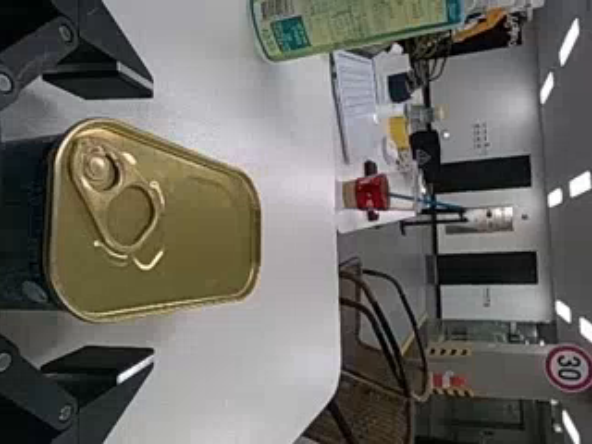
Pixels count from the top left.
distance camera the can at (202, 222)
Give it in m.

0.155 meters

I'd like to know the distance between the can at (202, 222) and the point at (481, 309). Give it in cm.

916.9 centimeters

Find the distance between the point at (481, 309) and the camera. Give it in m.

8.192 meters

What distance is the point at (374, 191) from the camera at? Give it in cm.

79.7 centimeters

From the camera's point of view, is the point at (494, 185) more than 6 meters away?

yep

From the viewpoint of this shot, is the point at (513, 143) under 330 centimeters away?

nope

